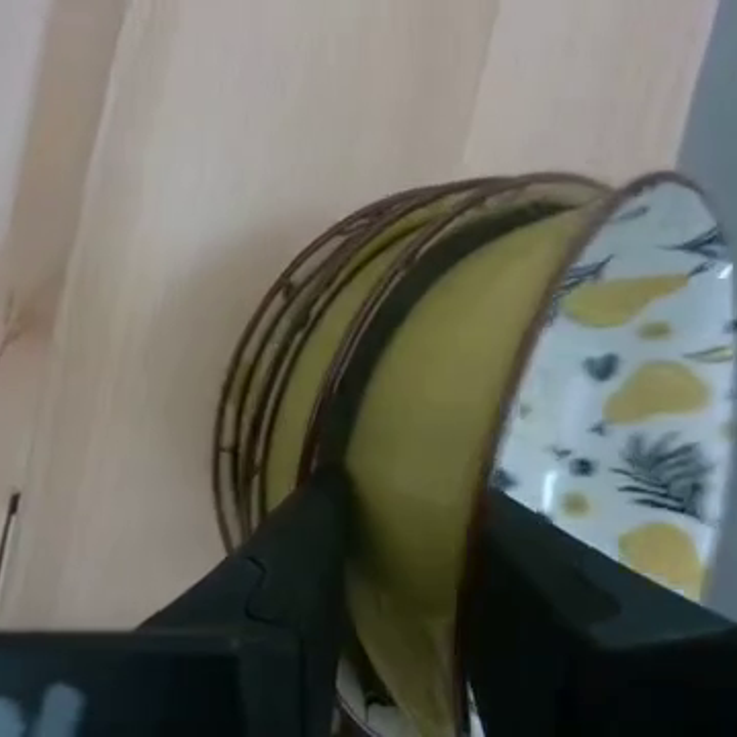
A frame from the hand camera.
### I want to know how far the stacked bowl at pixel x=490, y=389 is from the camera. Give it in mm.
82 millimetres.

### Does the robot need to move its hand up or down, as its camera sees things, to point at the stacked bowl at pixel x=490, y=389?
Up.

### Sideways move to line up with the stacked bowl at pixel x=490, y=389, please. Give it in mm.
10 millimetres to the right.

